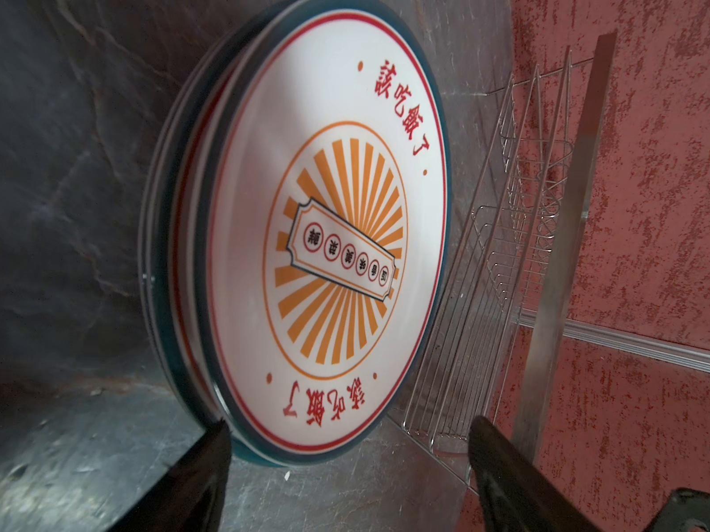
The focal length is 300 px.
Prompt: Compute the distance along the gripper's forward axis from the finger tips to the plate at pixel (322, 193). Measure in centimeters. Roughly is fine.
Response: 6

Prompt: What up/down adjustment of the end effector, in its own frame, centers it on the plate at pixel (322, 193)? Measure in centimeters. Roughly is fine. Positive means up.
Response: 6

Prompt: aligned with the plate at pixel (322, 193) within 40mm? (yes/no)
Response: no

